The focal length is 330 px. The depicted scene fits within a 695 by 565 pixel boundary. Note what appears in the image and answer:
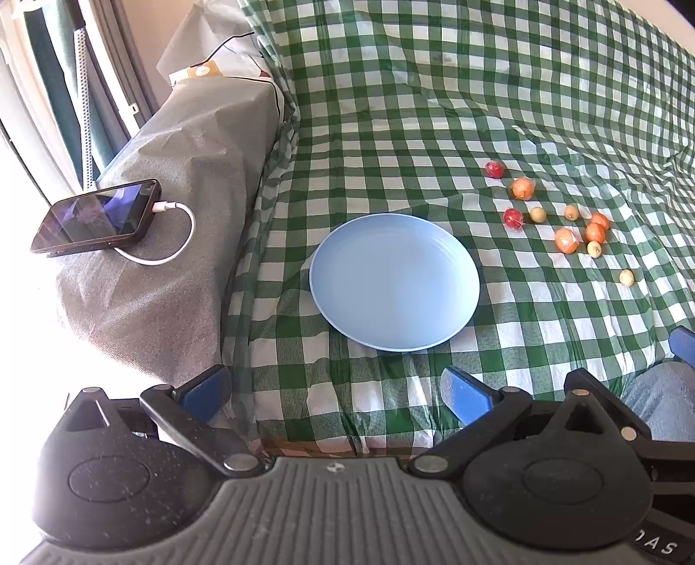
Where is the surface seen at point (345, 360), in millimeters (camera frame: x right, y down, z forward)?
(8, 74, 335)

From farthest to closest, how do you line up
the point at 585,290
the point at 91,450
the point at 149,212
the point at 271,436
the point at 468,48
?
the point at 468,48 > the point at 585,290 > the point at 271,436 > the point at 149,212 > the point at 91,450

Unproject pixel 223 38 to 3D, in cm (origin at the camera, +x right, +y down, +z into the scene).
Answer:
(-24.9, -54.6, 51.0)

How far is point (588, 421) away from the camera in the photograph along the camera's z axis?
0.226ft

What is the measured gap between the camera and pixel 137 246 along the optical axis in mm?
245

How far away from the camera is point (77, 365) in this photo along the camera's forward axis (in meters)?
0.191

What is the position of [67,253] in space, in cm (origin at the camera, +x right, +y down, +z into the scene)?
(-25.6, -3.5, 22.5)

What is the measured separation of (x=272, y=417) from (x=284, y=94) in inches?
22.02

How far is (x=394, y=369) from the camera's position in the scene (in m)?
0.327

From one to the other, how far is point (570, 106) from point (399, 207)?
57.0 centimetres

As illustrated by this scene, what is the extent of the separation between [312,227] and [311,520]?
42.8cm

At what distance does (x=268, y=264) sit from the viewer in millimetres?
412

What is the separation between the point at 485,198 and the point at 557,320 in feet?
0.763

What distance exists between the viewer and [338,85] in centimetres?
57.6

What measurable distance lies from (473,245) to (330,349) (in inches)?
9.66

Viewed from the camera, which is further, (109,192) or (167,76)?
(167,76)

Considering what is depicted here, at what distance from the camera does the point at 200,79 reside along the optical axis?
0.426m

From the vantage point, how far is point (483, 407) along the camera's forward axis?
96 millimetres

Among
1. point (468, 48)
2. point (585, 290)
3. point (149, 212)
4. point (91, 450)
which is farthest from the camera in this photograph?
point (468, 48)

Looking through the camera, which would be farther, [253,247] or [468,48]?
[468,48]

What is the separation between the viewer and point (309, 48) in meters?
0.528

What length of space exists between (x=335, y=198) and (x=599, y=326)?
0.432m

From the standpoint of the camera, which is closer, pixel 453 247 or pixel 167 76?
pixel 453 247
